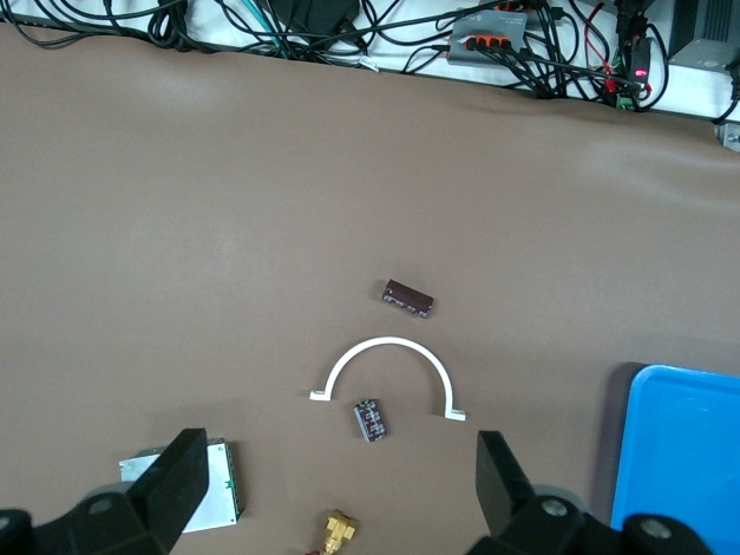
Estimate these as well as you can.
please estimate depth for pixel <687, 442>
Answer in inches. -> roughly 23.5 inches
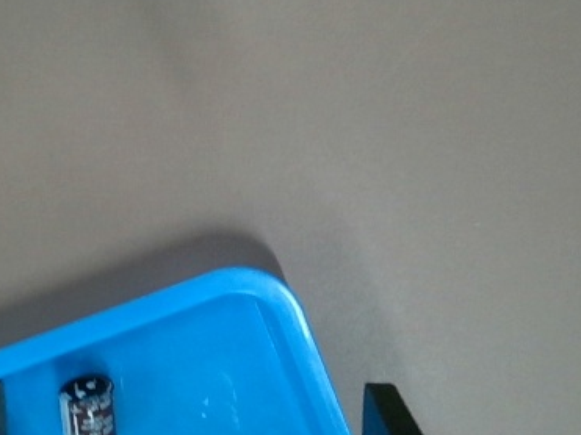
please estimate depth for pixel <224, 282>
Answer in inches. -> roughly 12.1 inches
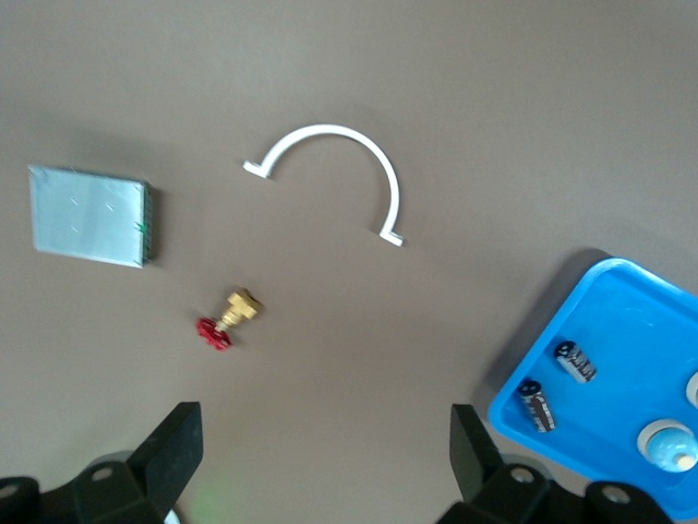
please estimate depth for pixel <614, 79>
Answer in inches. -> roughly 17.8 inches
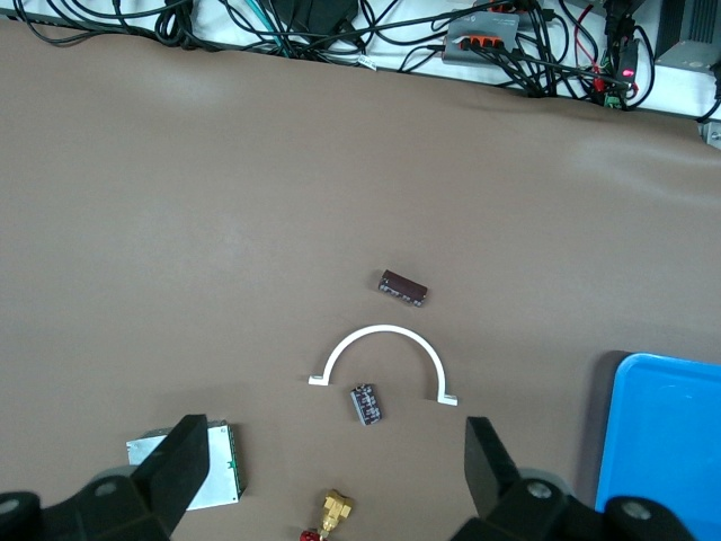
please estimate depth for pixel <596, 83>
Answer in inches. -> roughly 24.0 inches
